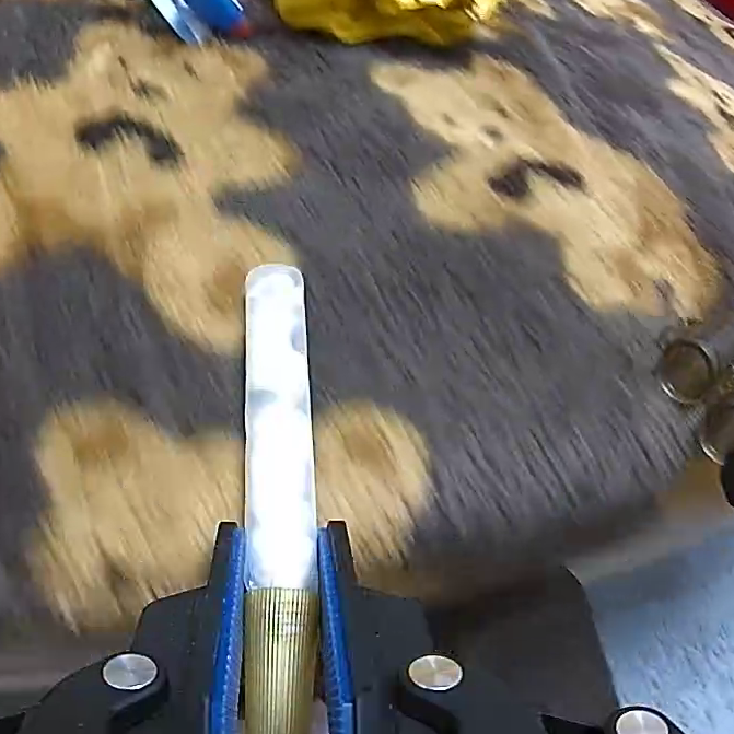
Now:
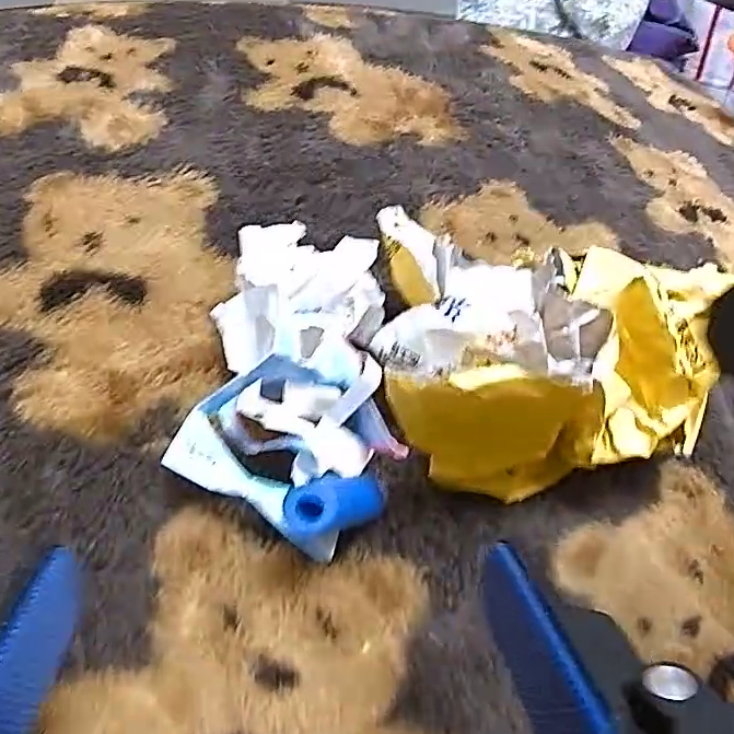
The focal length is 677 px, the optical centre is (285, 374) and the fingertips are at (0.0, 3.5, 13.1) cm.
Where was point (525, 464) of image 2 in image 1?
out of view
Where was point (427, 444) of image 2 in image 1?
out of view
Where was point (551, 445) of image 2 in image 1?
out of view
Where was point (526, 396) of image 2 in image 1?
out of view
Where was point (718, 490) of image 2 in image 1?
[526, 76]
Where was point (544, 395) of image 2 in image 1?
out of view
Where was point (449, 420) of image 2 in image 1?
out of view
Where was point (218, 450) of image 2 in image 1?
out of view
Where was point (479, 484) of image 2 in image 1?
[311, 16]
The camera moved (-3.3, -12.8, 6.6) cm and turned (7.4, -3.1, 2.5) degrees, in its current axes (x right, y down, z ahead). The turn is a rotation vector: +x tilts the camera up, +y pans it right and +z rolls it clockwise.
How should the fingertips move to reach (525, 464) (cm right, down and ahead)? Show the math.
Match in image 1: out of view, so can't triangulate
Depth: about 16.3 cm
Right of the camera: about 6.1 cm
Down from the camera: about 2.3 cm
From the fingertips = (right, down, depth) - fingertips = (6.1, 2.3, 16.3) - (0.0, 3.5, 13.1) = (6.1, -1.2, 3.2) cm
Would the fingertips close on that exact spot? no
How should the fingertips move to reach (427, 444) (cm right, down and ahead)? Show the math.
Match in image 1: out of view, so can't triangulate
Depth: about 15.7 cm
Right of the camera = (x - centre x) * depth / focal length = (427 - 285) * 15.7 / 677 = 3.3 cm
Down from the camera = (y - centre y) * depth / focal length = (444 - 374) * 15.7 / 677 = 1.6 cm
From the fingertips = (right, down, depth) - fingertips = (3.3, 1.6, 15.7) - (0.0, 3.5, 13.1) = (3.3, -1.9, 2.6) cm
Would the fingertips close on that exact spot? no
